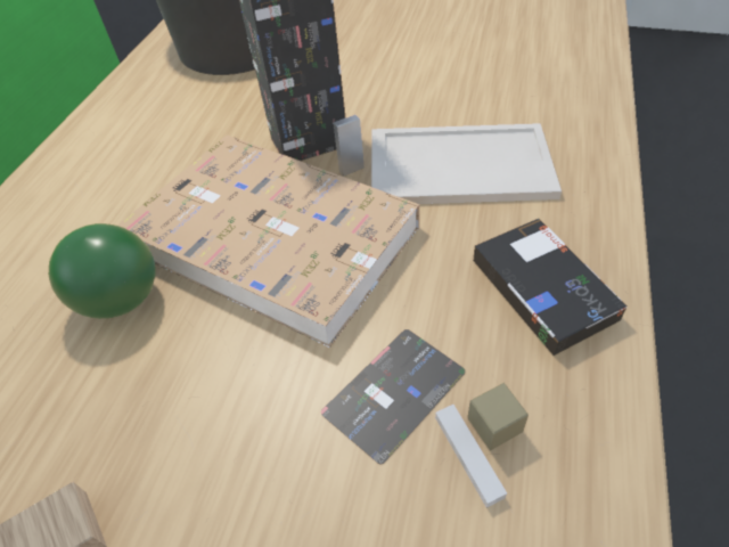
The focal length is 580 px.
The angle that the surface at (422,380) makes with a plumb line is 90 deg.
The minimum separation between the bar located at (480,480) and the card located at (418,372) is 5 mm.
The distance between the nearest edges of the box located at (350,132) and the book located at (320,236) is 24 mm.
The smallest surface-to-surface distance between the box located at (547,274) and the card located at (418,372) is 58 mm.
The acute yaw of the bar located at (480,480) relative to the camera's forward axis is 19 deg.
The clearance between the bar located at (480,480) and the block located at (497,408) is 5 mm.
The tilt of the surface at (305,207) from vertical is 90 deg.
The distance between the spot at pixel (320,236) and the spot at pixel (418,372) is 128 mm.
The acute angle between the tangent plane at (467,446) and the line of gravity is 90 deg.
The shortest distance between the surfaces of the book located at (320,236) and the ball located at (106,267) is 6 mm.
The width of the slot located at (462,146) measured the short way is 48 mm.
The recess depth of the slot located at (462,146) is 4 mm.
